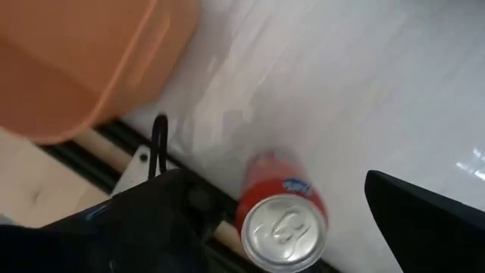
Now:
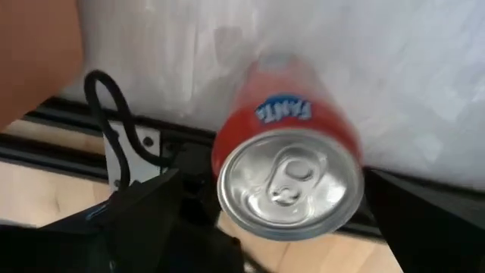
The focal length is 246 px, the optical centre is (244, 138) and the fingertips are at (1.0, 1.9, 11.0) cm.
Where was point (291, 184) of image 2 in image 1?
[288, 230]
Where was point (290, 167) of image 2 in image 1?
[291, 219]
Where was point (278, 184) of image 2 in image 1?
[281, 227]
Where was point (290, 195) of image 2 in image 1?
[285, 237]
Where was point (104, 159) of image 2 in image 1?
[120, 172]
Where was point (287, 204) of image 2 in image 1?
[281, 242]
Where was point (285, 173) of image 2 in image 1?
[287, 222]
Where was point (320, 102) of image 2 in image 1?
[314, 189]
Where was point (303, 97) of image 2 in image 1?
[307, 183]
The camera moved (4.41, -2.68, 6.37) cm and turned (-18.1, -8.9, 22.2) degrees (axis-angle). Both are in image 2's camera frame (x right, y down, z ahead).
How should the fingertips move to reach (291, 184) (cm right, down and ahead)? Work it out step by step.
Match in image 1: (288, 230)
Lens distortion: small
Corrected for the turn = (288, 230) rotated by (18.1, 8.9, -22.2) degrees = (342, 122)
Parallax in y = 122 - 184 = -62 px
Pixels from centre = 122 - 138 = -16 px
Depth = (focal length × move down - pixels from centre × move ahead) / parallax = (246 × (-2.68) - (-16) × 6.37) / (-62) = (-659.28 - (-101.92)) / (-62) = -557.36 / (-62) = 9.0 cm
Right of the camera = (x - centre x) × depth / focal length = (291 - 244) × 9.0 / 246 = 1.7 cm
Down from the camera = (y - centre y) × depth / focal length = (184 - 138) × 9.0 / 246 = 1.7 cm
Offset = (right, down, depth) - fingertips = (1.7, 1.7, 9.0) - (1.0, 1.9, 11.0) = (0.7, -0.2, -2.0) cm
Between the fingers? yes
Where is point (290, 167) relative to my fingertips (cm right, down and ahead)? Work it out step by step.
Match in image 1: (291, 219)
Lens distortion: small
Corrected for the turn = (291, 219) rotated by (18.1, 8.9, -22.2) degrees = (342, 111)
Parallax in y = 111 - 167 = -56 px
Pixels from centre = 111 - 138 = -27 px
Depth = (focal length × move down - pixels from centre × move ahead) / parallax = (246 × (-2.68) - (-27) × 6.37) / (-56) = (-659.28 - (-171.99)) / (-56) = -487.29 / (-56) = 8.7 cm
Right of the camera = (x - centre x) × depth / focal length = (290 - 244) × 8.7 / 246 = 1.6 cm
Down from the camera = (y - centre y) × depth / focal length = (167 - 138) × 8.7 / 246 = 1.0 cm
Offset = (right, down, depth) - fingertips = (1.6, 1.0, 8.7) - (1.0, 1.9, 11.0) = (0.6, -0.9, -2.3) cm
Between the fingers? maybe
